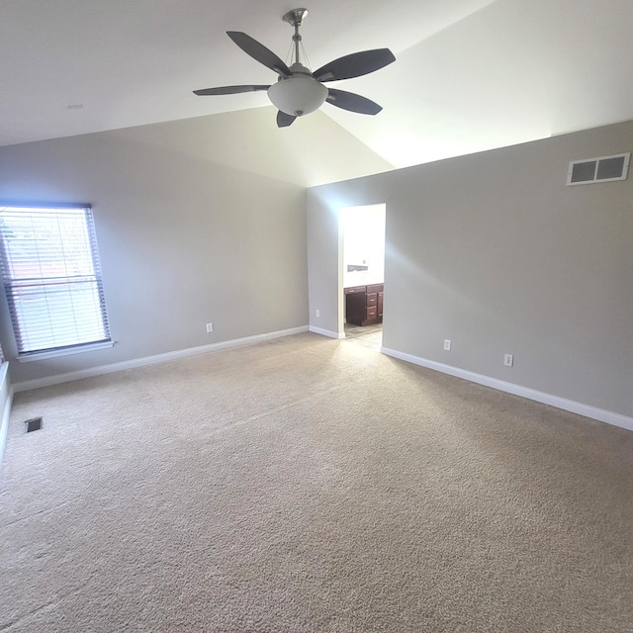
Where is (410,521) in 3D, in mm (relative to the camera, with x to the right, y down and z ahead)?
(511, 1110, 1829)

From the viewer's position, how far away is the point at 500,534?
1.74 metres

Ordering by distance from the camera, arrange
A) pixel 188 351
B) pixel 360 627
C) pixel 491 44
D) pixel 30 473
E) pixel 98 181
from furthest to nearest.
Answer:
pixel 188 351 > pixel 98 181 > pixel 491 44 > pixel 30 473 > pixel 360 627

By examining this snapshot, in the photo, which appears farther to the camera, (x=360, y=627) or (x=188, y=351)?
(x=188, y=351)

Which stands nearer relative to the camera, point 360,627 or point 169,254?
point 360,627

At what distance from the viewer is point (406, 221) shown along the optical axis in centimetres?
399

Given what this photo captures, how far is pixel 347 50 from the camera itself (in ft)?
9.82

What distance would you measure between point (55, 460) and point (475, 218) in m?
4.10

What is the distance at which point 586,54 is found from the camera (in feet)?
9.05

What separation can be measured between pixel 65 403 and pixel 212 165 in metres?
3.19

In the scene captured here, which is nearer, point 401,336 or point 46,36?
point 46,36

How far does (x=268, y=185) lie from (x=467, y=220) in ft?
9.36

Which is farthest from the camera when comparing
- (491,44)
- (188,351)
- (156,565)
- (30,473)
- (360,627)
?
(188,351)

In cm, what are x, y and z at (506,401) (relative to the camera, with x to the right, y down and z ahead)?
(179, 79, 317)

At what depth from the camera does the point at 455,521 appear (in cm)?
183

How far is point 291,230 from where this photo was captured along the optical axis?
529 centimetres

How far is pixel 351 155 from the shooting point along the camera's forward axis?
5.60 metres

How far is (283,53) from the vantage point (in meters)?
2.66

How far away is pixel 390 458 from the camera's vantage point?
237cm

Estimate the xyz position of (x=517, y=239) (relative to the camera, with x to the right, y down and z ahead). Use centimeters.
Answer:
(184, -70, 309)

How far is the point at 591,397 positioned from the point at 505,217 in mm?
1718

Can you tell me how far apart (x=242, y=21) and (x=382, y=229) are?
5.39 m

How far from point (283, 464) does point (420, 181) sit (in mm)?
3214
